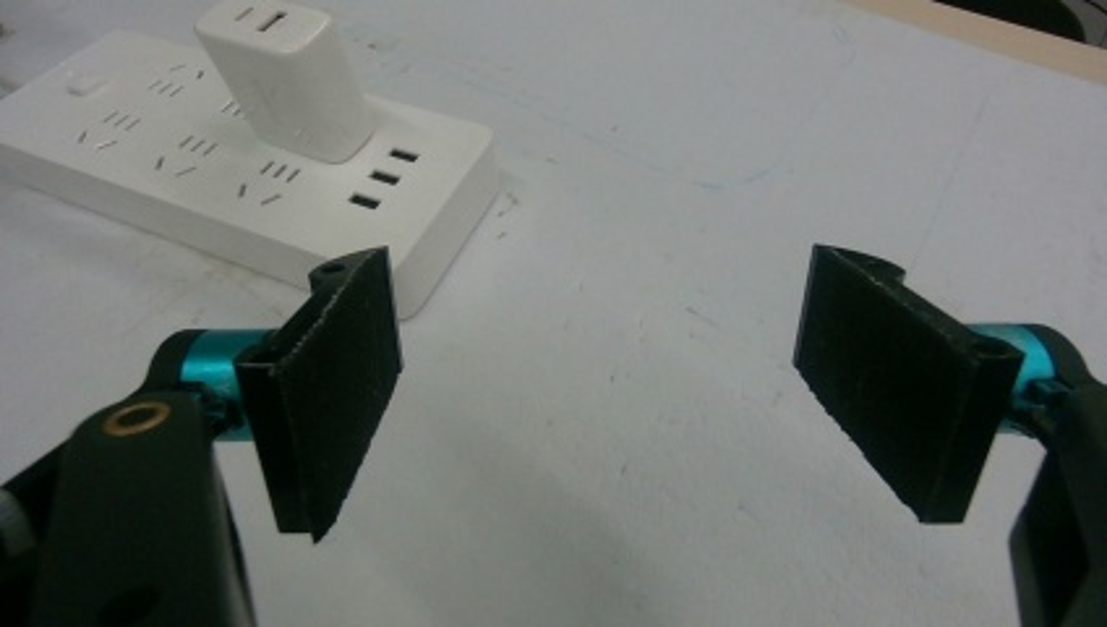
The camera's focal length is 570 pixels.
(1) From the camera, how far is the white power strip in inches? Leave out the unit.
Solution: 9.4
